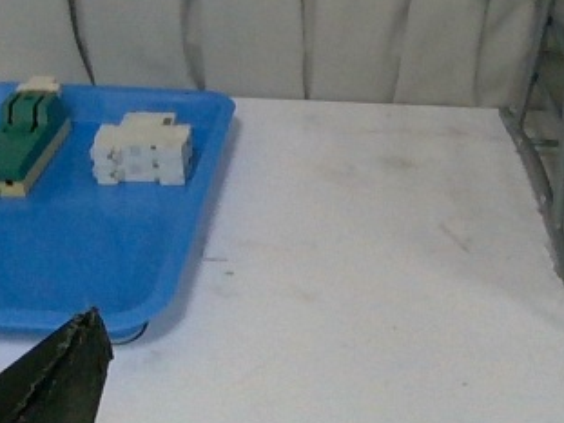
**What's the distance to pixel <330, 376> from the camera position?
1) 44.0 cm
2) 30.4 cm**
1

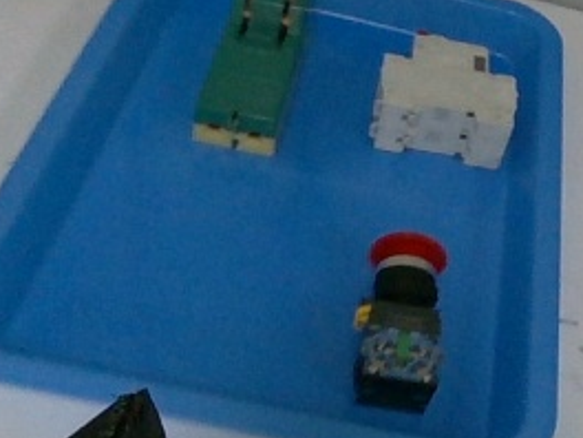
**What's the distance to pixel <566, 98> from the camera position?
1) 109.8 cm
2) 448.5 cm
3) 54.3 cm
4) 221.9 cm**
3

